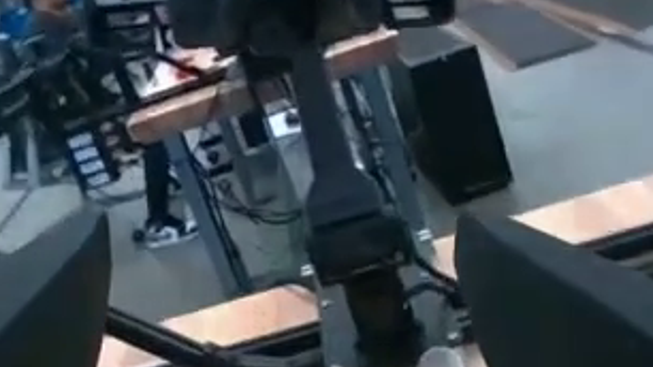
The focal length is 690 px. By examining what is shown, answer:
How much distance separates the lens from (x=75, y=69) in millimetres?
2027

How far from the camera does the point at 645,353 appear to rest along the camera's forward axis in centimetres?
7.2

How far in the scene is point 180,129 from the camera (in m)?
1.865

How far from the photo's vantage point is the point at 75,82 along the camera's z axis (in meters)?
2.019

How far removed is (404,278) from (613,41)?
11.352 feet

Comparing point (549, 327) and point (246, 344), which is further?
point (246, 344)

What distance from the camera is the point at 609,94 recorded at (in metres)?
3.172

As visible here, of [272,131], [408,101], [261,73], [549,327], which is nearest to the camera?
[549,327]

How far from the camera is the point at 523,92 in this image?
3467mm

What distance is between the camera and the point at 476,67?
2.494 m

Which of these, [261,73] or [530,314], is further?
[261,73]

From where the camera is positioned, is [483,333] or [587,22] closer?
[483,333]

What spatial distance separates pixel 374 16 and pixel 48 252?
291 mm

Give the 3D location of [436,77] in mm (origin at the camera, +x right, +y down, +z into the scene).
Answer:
(375, -376, 2467)

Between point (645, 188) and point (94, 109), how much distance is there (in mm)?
1609

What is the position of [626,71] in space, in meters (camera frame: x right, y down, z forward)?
(1.370, -0.530, 3.358)

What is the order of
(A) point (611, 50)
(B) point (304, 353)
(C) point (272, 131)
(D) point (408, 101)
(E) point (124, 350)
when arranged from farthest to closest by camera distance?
(A) point (611, 50) → (C) point (272, 131) → (D) point (408, 101) → (E) point (124, 350) → (B) point (304, 353)

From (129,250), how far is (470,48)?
5.394 ft

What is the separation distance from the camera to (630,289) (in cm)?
8.2

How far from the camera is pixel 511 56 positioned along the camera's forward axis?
12.792 ft

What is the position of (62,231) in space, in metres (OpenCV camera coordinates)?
(-0.036, 0.007, 0.089)

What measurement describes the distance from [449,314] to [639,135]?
2.402 meters

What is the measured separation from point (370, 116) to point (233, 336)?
1.464 meters
